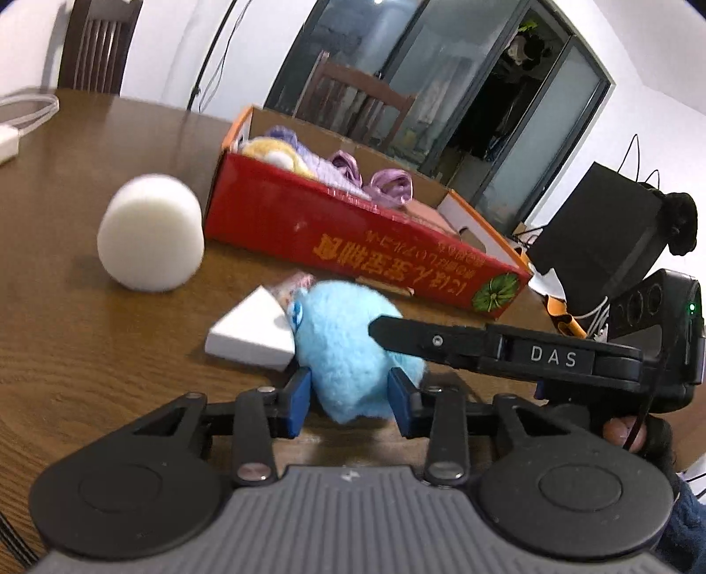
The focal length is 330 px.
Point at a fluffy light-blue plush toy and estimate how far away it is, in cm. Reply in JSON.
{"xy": [349, 349], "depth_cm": 15.4}
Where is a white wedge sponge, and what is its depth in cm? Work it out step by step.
Position in the image: (252, 331)
Edge pixels: (232, 361), (286, 315)
Apparent span = √((286 − 232)² + (361 − 315)²) = 71 px
Real span ≈ 3.6 cm
Distance from the camera = focal length × real span ÷ apparent span = 330 × 3.6 ÷ 71 = 16.7 cm
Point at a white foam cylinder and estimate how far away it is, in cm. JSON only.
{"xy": [150, 232], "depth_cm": 13.8}
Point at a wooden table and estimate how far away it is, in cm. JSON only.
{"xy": [88, 336], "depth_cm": 12.2}
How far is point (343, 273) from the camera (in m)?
0.27
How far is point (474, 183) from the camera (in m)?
2.44
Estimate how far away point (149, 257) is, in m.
0.14
